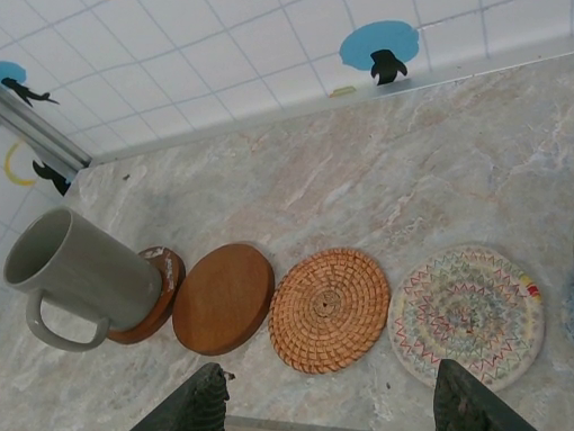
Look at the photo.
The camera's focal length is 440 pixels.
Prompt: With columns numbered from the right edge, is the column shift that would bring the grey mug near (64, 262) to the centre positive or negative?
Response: negative

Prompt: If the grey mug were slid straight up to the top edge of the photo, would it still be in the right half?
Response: no

